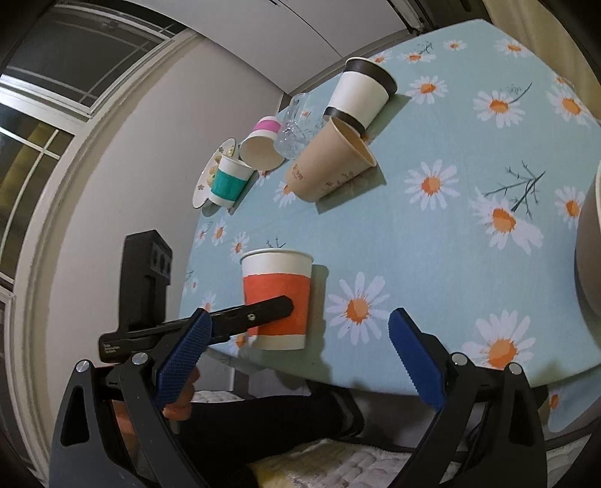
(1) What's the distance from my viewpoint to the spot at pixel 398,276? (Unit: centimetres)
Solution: 17.9cm or so.
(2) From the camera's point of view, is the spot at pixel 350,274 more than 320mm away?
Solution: No.
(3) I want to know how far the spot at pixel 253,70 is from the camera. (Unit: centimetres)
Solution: I'd say 123.4cm.
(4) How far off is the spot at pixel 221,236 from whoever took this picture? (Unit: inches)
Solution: About 17.5in from the camera.
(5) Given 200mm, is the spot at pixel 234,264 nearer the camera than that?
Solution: No.
